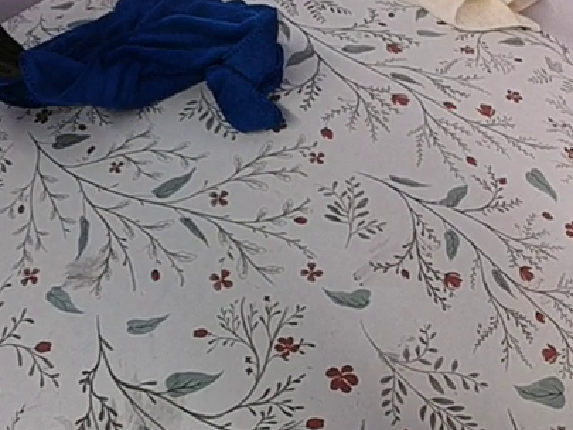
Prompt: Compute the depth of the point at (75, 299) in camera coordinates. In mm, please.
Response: 281

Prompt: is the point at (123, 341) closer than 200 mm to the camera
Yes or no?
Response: no

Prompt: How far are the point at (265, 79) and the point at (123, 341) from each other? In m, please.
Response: 0.219

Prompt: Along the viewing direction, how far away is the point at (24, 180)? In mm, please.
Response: 341

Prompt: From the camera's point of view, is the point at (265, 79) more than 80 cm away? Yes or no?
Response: no

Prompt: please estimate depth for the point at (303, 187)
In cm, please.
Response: 32.8

